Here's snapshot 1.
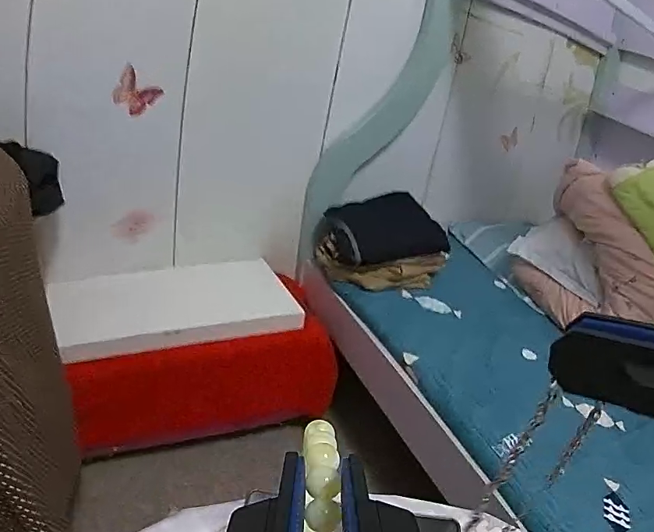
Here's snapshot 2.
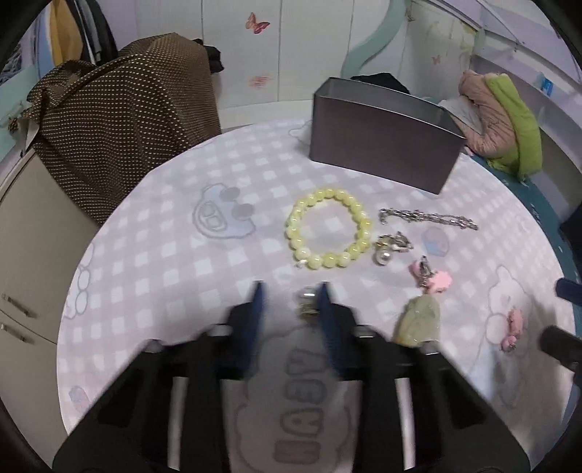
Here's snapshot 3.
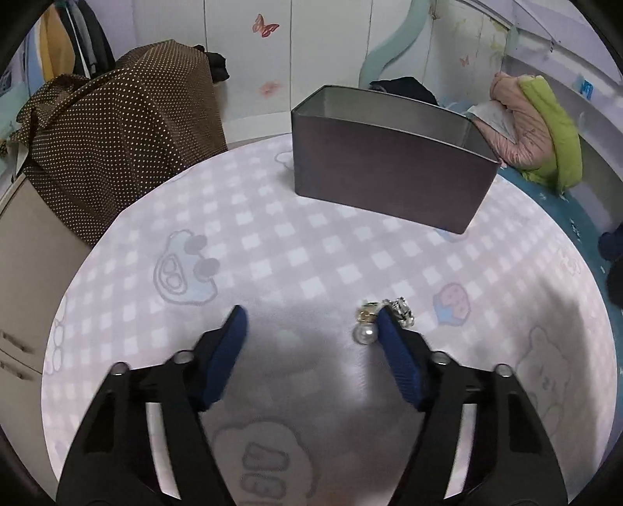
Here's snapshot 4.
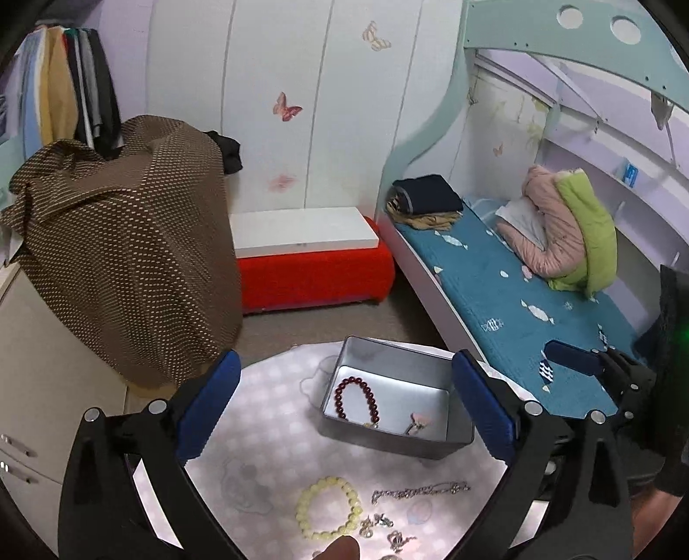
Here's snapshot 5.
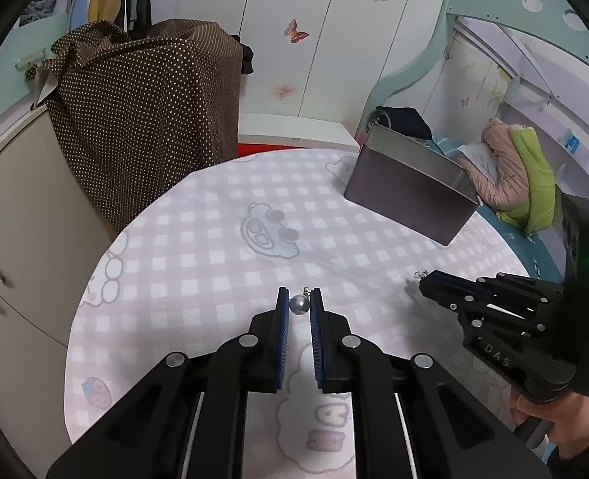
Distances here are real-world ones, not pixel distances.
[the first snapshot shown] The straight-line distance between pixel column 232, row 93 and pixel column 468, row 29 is seventy-six centimetres.
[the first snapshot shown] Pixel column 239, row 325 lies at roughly one hundred eleven centimetres from the camera.
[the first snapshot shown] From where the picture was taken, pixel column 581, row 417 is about ninety-two centimetres away.
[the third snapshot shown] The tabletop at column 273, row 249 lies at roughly fifteen centimetres from the camera.
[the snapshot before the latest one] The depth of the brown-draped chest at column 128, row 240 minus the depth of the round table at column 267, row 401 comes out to nine centimetres.
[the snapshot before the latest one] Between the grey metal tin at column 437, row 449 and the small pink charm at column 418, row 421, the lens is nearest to the grey metal tin.
